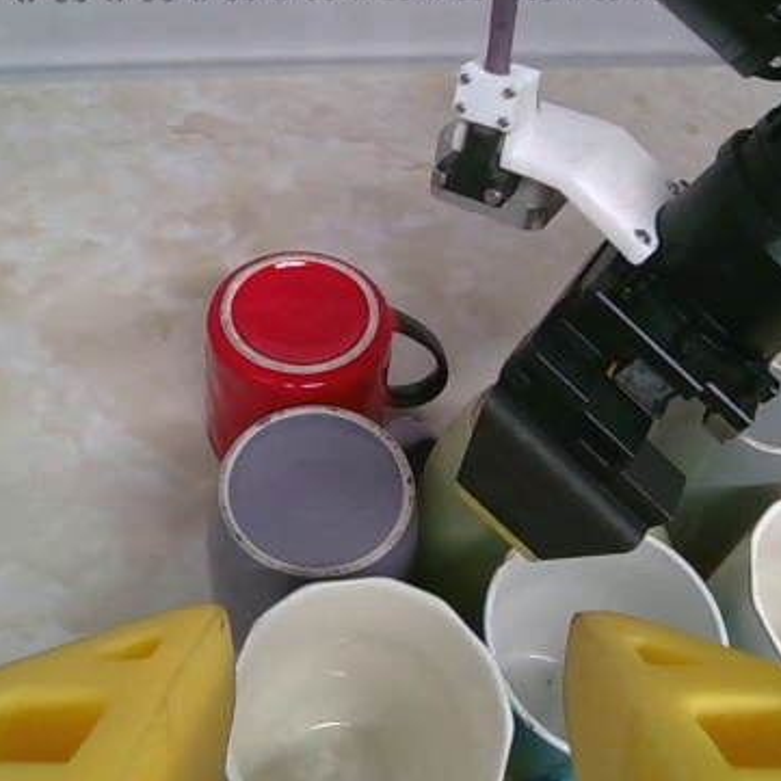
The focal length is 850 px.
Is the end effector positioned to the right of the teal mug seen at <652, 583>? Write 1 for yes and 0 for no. 0
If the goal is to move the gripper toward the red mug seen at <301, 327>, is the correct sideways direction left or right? left
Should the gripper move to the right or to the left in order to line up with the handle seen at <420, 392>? right
